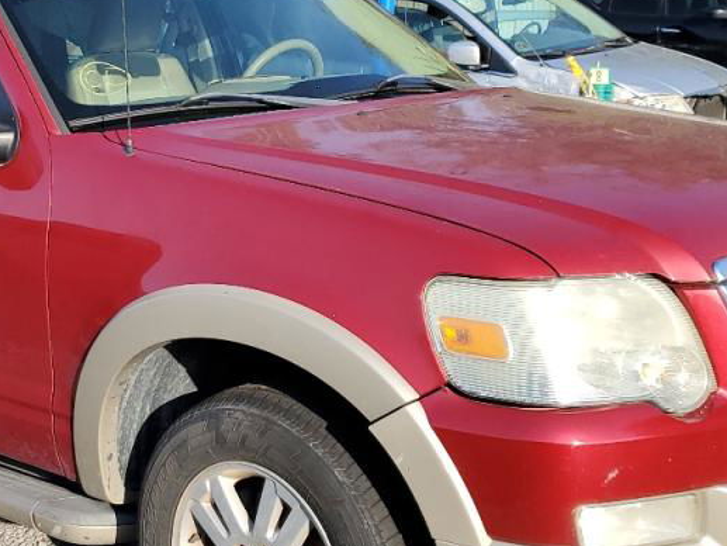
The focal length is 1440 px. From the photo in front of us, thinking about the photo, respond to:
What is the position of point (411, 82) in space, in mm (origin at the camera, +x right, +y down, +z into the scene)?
(138, -566, 4324)

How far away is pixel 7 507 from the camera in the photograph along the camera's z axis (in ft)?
11.8

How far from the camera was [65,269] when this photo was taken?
11.5ft

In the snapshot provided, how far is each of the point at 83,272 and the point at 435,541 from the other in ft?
3.71

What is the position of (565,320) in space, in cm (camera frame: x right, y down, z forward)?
(39, 9, 283)

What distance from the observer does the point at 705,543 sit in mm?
2899

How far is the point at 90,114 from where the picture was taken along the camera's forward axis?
3.69 m

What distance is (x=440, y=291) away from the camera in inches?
113

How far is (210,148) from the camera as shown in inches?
134

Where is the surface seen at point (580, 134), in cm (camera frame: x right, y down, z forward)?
(55, -35, 374)

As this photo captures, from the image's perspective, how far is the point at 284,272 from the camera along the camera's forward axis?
3.06 m

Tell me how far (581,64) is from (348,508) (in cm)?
839

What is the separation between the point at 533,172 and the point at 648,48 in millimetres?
9118

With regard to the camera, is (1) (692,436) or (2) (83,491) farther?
(2) (83,491)

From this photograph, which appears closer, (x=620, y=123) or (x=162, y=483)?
(x=162, y=483)

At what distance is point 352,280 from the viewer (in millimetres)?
2972

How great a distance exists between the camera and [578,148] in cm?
355

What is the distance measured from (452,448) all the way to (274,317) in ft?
1.59

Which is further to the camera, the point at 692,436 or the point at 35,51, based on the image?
the point at 35,51

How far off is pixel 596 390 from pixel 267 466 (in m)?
0.74

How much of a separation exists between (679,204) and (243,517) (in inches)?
46.1
